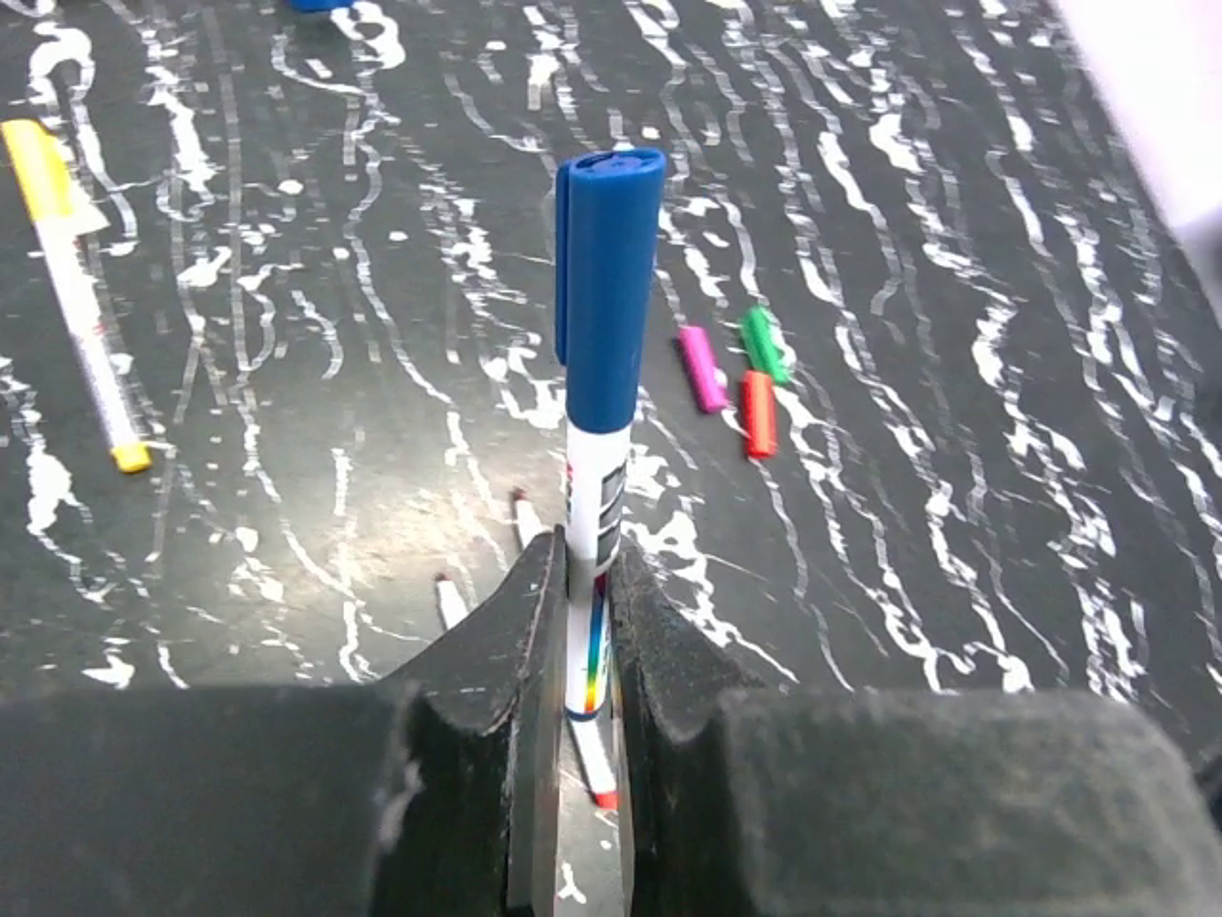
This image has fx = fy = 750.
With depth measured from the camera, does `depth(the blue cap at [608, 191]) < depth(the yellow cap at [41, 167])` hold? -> Yes.
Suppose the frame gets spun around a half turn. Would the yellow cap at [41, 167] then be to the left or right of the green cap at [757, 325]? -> Right.
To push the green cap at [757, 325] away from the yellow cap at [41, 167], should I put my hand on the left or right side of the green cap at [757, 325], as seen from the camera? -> Left.
